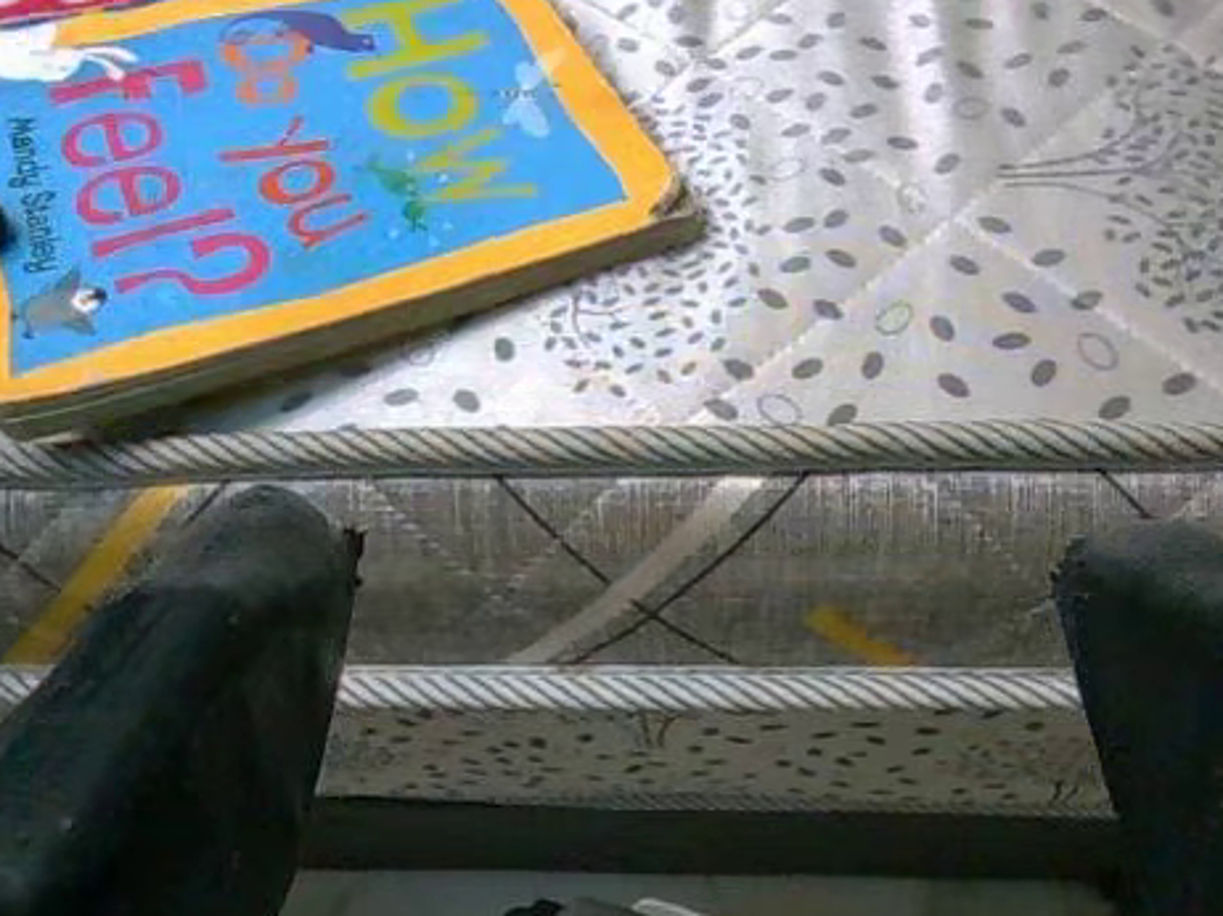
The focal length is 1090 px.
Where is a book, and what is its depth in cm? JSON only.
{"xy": [292, 138], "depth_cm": 31.7}
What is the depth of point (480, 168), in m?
0.304
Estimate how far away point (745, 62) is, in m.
0.324
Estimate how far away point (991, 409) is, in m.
0.255
